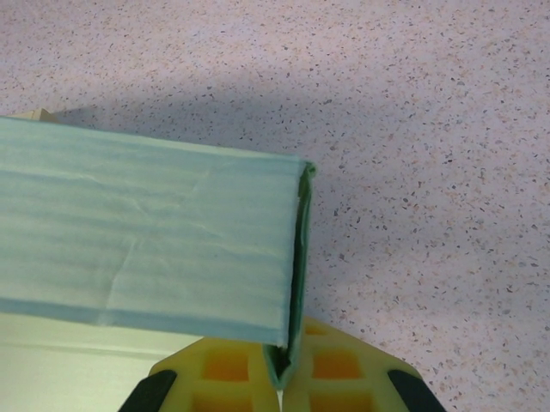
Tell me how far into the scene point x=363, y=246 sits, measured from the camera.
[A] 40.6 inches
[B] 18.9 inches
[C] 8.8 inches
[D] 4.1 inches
[C]
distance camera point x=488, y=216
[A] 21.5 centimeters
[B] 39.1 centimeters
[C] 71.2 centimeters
[A]
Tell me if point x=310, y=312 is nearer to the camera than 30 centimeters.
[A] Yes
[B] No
[A]
